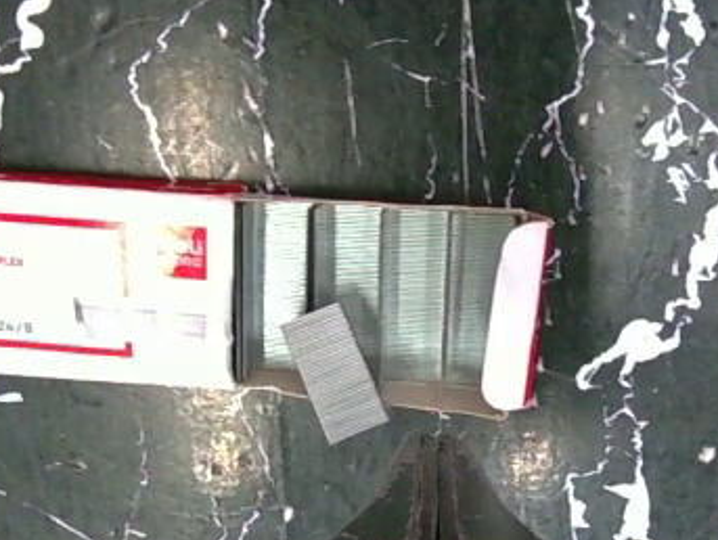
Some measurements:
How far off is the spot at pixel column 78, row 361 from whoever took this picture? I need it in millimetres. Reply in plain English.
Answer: Looking through the camera, the spot at pixel column 78, row 361 is about 168 mm away.
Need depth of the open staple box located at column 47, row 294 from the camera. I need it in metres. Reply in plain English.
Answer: Measured from the camera, the open staple box located at column 47, row 294 is 0.166 m away.
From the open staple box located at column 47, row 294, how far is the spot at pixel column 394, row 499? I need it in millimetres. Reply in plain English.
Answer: Taking depth into account, the open staple box located at column 47, row 294 and the spot at pixel column 394, row 499 are 90 mm apart.
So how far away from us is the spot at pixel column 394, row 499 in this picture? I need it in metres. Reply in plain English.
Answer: The estimated depth of the spot at pixel column 394, row 499 from the camera is 0.109 m.
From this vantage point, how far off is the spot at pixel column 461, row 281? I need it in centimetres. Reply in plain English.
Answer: Looking through the camera, the spot at pixel column 461, row 281 is about 16.2 cm away.
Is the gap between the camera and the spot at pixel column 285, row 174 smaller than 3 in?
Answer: No
